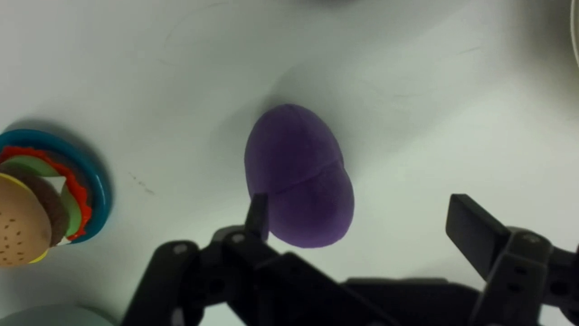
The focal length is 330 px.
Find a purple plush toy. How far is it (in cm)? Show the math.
Pixel: (300, 177)
Edges: (274, 107), (318, 247)
Apparent size = sqrt((318 - 274)^2 + (247 - 107)^2) = 147 px
Real size: about 8.5 cm
Distance = focal length * real size / apparent size = 330 * 8.5 / 147 = 19.1 cm
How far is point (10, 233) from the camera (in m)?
0.199
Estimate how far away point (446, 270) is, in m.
0.256
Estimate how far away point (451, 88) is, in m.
0.212
